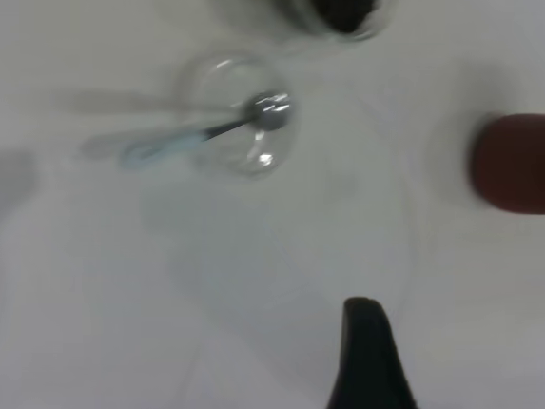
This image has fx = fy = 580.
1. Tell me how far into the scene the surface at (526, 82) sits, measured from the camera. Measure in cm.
Approximately 58.8 centimeters.
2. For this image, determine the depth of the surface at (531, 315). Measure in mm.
Roughly 637 millimeters.
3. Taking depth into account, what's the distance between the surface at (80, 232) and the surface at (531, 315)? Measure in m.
Estimated: 0.502 meters.
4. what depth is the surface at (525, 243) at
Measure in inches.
24.2 inches or so.
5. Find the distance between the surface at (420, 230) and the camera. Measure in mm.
Looks like 517 millimeters.
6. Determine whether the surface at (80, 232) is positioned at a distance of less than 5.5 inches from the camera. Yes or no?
no
